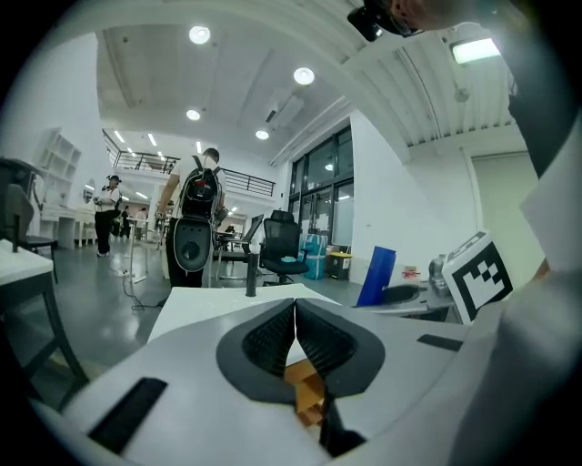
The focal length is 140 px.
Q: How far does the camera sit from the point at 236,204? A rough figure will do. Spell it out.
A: six hundred fifteen centimetres
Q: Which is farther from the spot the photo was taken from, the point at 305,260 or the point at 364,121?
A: the point at 364,121
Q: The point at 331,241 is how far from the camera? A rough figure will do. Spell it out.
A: three hundred ninety centimetres
